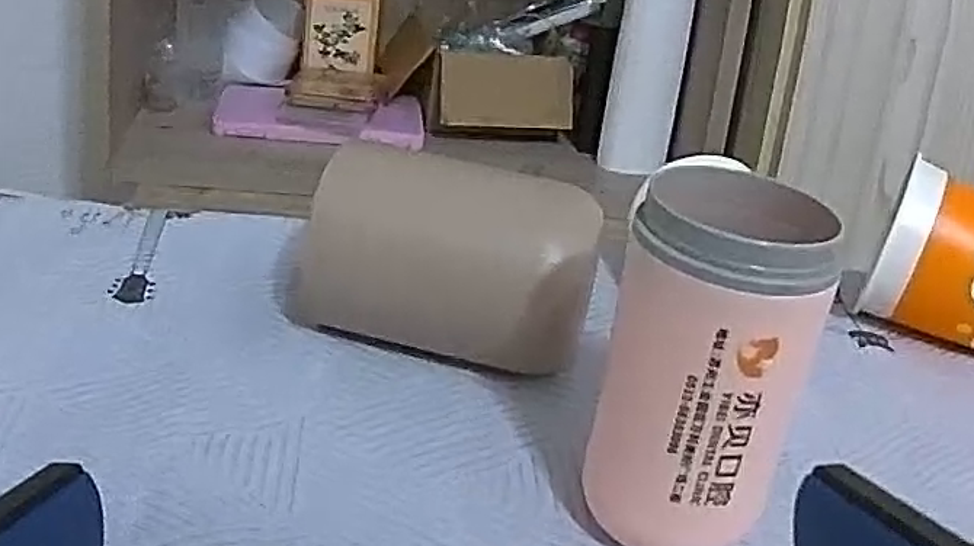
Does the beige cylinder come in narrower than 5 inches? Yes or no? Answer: Yes
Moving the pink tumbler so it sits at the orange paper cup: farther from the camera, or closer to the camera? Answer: farther
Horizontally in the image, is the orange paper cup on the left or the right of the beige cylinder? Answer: right
